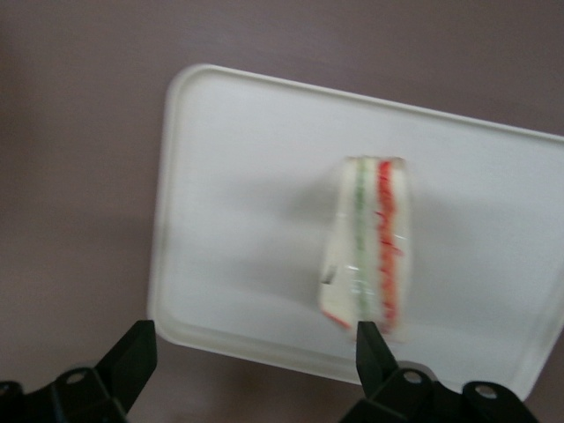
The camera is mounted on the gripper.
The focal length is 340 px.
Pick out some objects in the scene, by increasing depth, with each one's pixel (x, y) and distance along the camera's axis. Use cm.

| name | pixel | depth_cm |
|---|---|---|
| wrapped sandwich | [366, 270] | 22.1 |
| white plastic tray | [250, 161] | 29.9 |

